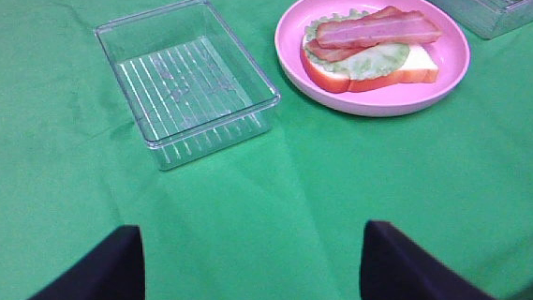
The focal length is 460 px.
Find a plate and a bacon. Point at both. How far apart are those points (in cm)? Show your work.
Plate: pixel (451, 52), depth: about 51.8 cm
Bacon: pixel (400, 27), depth: about 52.1 cm
Offset in the image plane: about 6.2 cm
Depth offset = 52.1 - 51.8 = 0.3 cm
Straight-line distance = sqrt(offset in the image plane^2 + depth offset^2) = sqrt(6.2^2 + 0.3^2) = 6.2 cm
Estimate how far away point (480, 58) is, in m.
0.539
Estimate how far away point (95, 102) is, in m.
0.500
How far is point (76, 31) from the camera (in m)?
0.581
